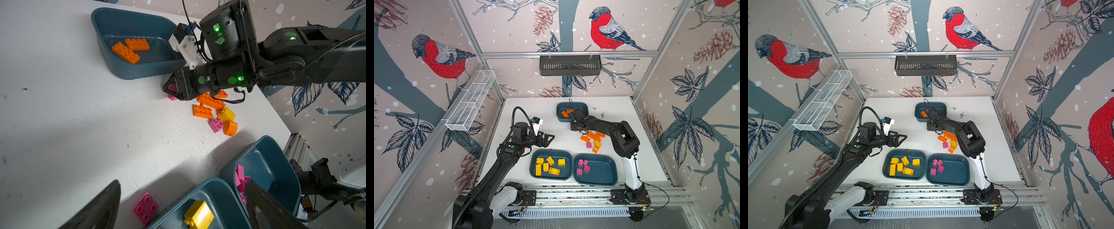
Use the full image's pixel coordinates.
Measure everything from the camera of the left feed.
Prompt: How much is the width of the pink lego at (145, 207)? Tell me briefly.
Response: Width-wise, the pink lego at (145, 207) comes in at 3.4 cm.

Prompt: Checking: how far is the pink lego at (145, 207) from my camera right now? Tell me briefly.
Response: Measured from the camera, the pink lego at (145, 207) is 21.0 cm away.

